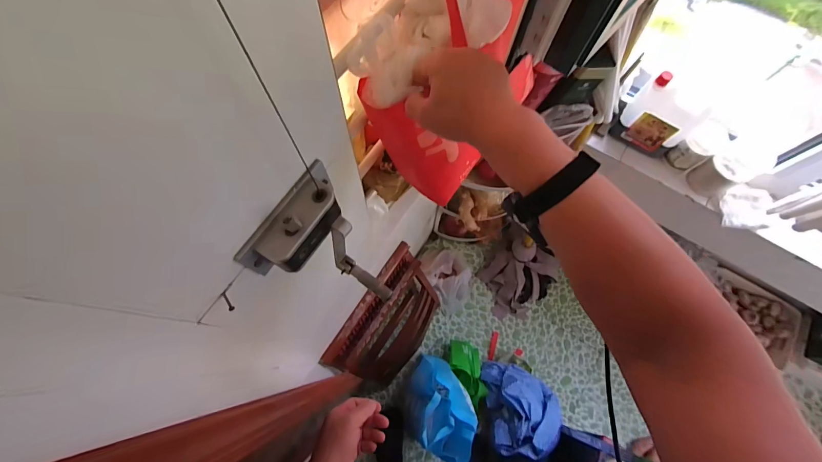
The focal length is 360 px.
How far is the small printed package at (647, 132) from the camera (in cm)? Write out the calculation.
Edge pixels: (623, 136), (678, 128)
Real size ≈ 15.1 cm
Size in pixels = √((678 - 623)² + (136 - 128)²) = 56 px
Depth = focal length · real size / size in pixels = 360 · 15.1 / 56 = 97.1 cm
